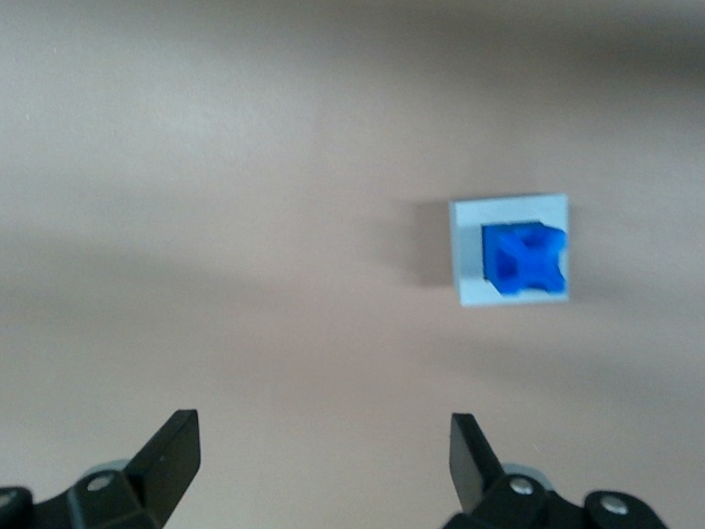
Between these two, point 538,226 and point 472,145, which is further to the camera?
point 472,145

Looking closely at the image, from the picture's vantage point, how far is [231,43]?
17.29 inches

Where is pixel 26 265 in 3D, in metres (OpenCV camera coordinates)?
(-0.385, 0.001, 0.508)

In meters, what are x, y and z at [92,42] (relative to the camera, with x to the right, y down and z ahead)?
(-0.275, -0.235, 0.455)

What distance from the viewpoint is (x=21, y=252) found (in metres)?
0.51

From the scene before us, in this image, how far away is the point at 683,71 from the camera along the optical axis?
39.3cm

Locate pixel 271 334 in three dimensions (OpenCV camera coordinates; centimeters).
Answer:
(-9.2, 7.9, 48.7)

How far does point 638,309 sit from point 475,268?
0.20 metres

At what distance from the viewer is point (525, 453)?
0.47 metres

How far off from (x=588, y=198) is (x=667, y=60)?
0.14m

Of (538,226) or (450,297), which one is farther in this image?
(450,297)

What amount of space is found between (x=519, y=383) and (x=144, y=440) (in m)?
0.45

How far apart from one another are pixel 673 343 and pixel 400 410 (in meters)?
0.29

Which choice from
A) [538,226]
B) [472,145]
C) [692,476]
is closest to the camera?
[538,226]

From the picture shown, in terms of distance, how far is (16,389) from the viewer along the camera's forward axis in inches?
21.19

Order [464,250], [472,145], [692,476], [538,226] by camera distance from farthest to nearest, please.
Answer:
[692,476] → [472,145] → [464,250] → [538,226]

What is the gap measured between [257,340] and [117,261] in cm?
18.6

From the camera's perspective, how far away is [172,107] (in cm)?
45.7

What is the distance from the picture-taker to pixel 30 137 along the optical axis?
18.94 inches

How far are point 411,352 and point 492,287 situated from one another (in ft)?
0.45

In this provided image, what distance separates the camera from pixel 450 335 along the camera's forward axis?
462 mm

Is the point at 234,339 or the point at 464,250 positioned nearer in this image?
the point at 464,250

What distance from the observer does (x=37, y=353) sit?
526 millimetres
